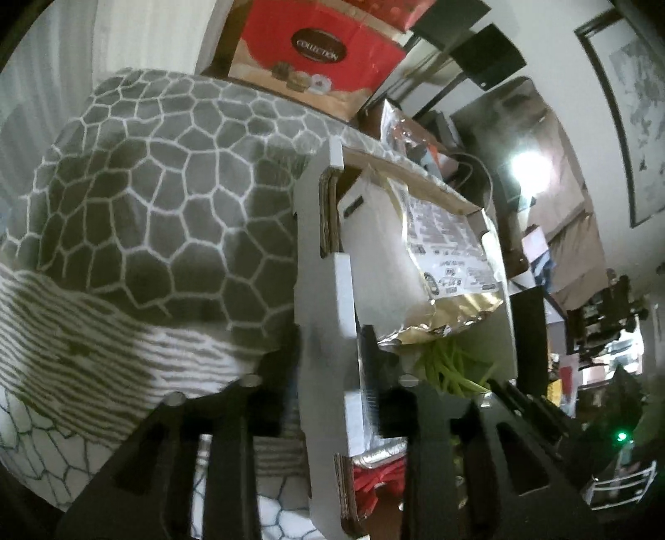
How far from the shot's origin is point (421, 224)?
16.3 centimetres

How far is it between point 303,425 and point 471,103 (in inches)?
47.50

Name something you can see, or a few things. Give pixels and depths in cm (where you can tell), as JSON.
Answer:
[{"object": "gold packet", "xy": [437, 258], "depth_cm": 15.8}, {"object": "bright lamp", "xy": [528, 165]}, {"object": "grey honeycomb blanket", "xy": [166, 216], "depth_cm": 14.2}]

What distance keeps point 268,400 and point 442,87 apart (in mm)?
1142

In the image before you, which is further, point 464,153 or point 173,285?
point 464,153

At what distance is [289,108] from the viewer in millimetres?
224

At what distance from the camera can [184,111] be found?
6.59 inches

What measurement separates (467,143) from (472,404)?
39.55 inches

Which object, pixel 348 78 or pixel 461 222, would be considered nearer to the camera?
pixel 461 222

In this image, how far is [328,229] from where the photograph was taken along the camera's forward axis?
0.13 metres

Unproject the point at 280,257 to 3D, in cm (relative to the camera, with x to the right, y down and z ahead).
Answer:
(-3.4, -0.8, 17.4)

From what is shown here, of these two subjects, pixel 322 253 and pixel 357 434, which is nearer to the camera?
pixel 357 434

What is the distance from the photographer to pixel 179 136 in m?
0.16

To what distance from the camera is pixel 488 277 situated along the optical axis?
183 millimetres

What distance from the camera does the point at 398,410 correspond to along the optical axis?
2.82 inches

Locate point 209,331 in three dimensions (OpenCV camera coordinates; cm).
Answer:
(-7.1, 3.7, 13.6)

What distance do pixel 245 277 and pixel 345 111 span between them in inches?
21.75

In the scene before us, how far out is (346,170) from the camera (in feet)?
0.50
